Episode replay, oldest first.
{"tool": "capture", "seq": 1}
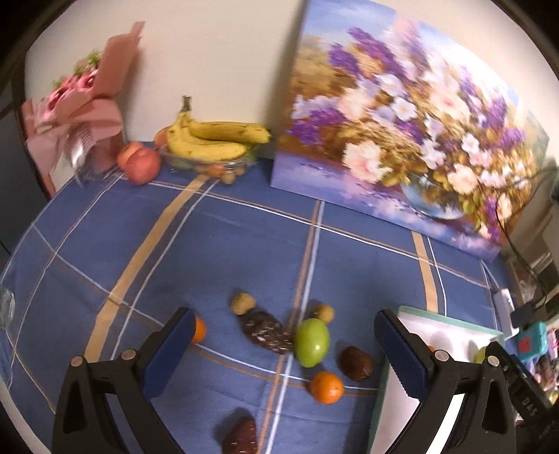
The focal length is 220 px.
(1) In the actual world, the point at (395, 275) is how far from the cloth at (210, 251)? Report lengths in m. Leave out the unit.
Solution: 0.272
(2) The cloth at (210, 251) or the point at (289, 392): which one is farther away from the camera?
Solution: cloth at (210, 251)
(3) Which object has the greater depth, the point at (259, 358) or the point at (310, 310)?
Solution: point at (310, 310)
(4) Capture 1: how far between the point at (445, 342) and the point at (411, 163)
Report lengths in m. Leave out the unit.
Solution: 0.293
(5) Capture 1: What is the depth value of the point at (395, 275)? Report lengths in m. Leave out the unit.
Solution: 0.292
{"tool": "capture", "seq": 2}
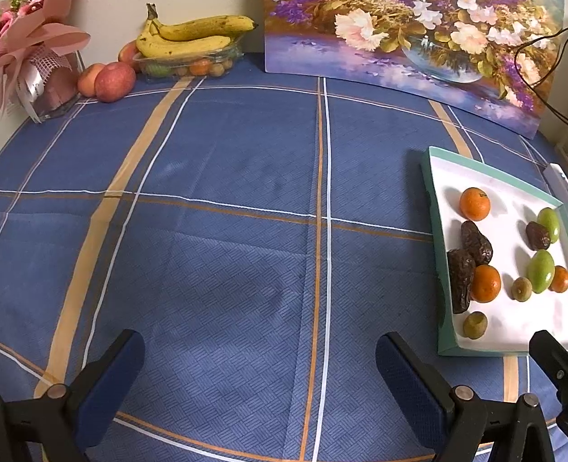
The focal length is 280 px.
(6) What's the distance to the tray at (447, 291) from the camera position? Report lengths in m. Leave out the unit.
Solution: 0.198
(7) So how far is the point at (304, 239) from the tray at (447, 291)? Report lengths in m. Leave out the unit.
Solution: 0.133
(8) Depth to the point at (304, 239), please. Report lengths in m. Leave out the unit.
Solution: 0.246
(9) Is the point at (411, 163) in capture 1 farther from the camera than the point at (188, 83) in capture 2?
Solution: No.
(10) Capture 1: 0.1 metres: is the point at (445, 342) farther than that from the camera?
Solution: Yes.
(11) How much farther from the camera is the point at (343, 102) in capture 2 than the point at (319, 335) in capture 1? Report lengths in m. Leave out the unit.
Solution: 0.167
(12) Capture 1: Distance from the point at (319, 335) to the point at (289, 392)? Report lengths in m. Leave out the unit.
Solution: 0.071
